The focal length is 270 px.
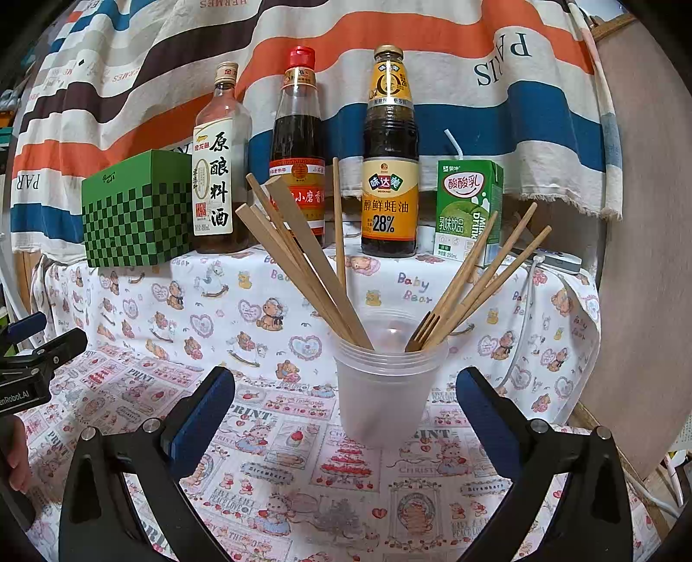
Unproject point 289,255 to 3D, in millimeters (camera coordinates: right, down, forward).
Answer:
(-33, -21, 149)

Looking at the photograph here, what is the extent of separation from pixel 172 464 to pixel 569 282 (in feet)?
1.151

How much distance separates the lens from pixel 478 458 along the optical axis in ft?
0.582

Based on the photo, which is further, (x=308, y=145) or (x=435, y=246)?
(x=435, y=246)

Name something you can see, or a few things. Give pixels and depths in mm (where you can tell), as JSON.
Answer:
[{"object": "translucent plastic cup", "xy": [382, 391], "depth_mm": 179}, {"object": "wooden fork", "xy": [426, 330]}, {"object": "green drink carton", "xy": [469, 207], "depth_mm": 237}, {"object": "brown panel", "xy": [648, 260]}]

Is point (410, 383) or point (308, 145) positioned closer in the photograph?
point (410, 383)

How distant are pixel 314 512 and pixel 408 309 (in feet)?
0.655

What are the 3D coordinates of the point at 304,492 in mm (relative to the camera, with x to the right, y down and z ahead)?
(-31, 151, 155)

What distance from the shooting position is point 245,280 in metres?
0.261

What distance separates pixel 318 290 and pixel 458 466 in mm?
186

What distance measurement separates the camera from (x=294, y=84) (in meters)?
0.228

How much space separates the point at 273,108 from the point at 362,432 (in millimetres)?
361

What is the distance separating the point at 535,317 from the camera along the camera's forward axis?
23.6cm

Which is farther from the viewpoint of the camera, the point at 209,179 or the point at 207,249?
the point at 207,249

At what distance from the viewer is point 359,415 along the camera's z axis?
20.1 cm

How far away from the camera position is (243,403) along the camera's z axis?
0.253 meters

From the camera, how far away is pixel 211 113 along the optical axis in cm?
23.5

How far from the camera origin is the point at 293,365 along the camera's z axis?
29.0 cm
